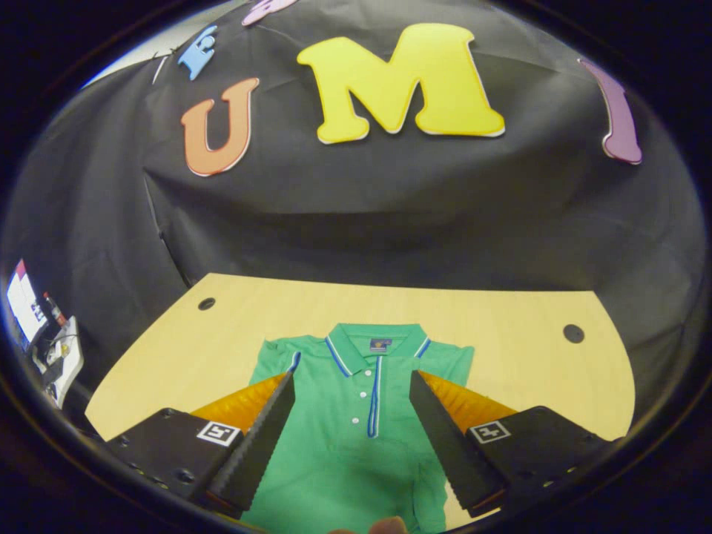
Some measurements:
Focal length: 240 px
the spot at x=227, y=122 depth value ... 43.0 cm
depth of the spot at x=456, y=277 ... 49.2 cm
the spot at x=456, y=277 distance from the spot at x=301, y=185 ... 40.6 cm
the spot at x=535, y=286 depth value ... 42.8 cm
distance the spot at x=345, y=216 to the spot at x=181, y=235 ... 64.0 cm
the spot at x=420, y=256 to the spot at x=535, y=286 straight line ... 29.1 cm
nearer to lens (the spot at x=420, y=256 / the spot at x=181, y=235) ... the spot at x=420, y=256
